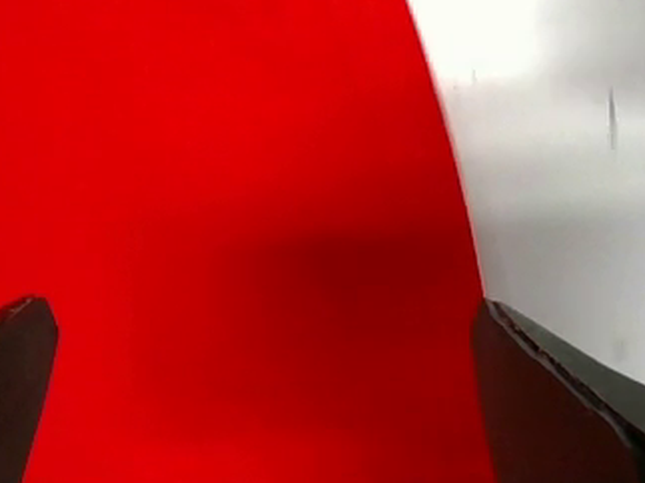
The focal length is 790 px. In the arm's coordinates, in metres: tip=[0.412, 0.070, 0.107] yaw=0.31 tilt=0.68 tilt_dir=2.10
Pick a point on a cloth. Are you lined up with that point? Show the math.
Cloth: at (86, 56)
Spot straight below the gripper: (327, 220)
Error right in the picture ≈ -0.075 m
Error up in the picture ≈ 0.049 m
Picture right, in the arm's axes = (cos(yaw), sin(yaw)) = (cos(0.31), sin(0.31)) = (0.952, 0.305)
Picture up, in the arm's axes = (-sin(yaw), cos(yaw)) = (-0.305, 0.952)
Move = error right × picture right + error up × picture up = -0.075 × (0.952, 0.305) + 0.049 × (-0.305, 0.952) = (-0.086, 0.024) m
New position = tip + move = (0.412, 0.070) + (-0.086, 0.024) = (0.326, 0.094) m
Distance to move = √((-0.086)² + 0.024²) = 0.089 m
Lined up (within 0.02 m)? 0.089 ≥ 0.02, so no
